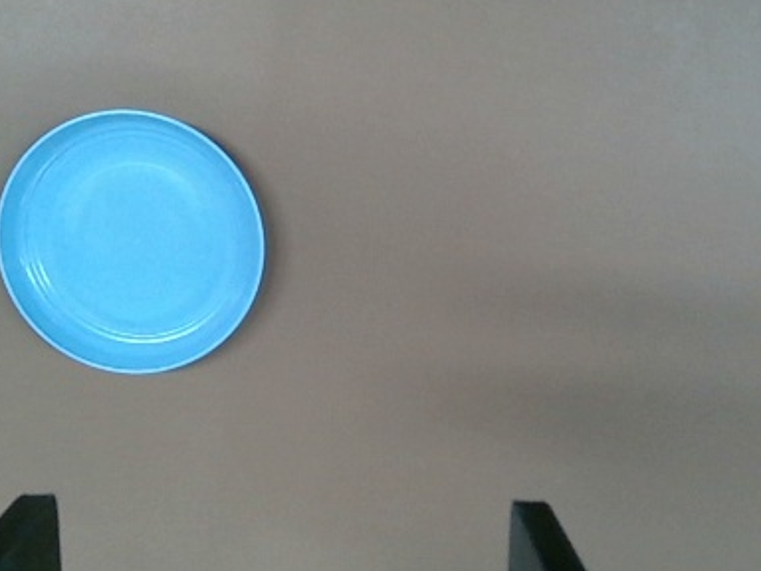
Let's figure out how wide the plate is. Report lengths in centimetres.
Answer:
19.7
